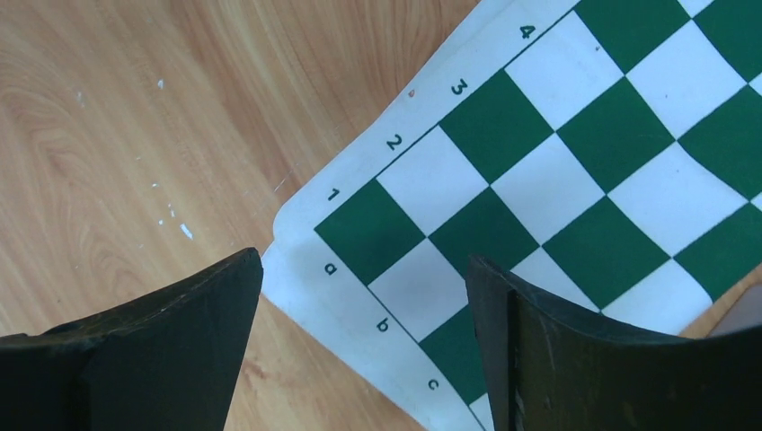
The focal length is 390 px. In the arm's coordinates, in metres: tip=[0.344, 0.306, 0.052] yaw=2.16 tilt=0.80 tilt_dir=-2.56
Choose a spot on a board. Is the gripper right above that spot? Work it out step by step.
Board: at (564, 156)
Where the gripper would land: (364, 246)
Offset right in the image ≈ 0.091 m
Offset up in the image ≈ 0.041 m
Image right, in the arm's axes = (cos(yaw), sin(yaw)) = (cos(2.16), sin(2.16)) = (-0.556, 0.831)
Image up, in the arm's axes = (-sin(yaw), cos(yaw)) = (-0.831, -0.556)
Move = offset right * image right + offset up * image up = 0.091 * (-0.556, 0.831) + 0.041 * (-0.831, -0.556) = (-0.085, 0.053) m
Goal = tip + move = (0.344, 0.306) + (-0.085, 0.053) = (0.259, 0.359) m
Length of the move = sqrt((-0.085)^2 + 0.053^2) = 0.100 m
Lined up (within 0.02 m)? 0.100 >= 0.02, so no
